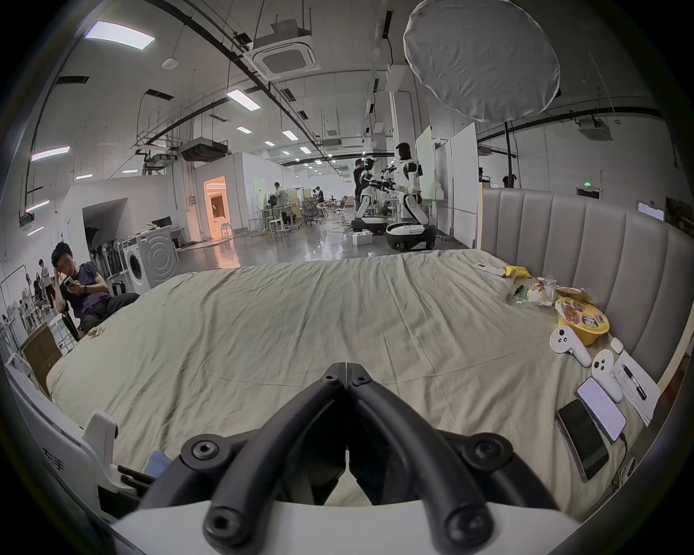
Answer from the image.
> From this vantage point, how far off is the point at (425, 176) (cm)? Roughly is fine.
The depth is 341 cm.
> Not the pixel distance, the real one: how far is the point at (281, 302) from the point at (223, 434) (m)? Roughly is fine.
0.45 m
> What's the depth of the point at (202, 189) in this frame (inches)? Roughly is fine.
Somewhere near 224 in.
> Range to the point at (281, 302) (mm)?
The camera is 639 mm from the point at (281, 302).
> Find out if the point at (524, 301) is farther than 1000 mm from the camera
No.
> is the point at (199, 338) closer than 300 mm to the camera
No.
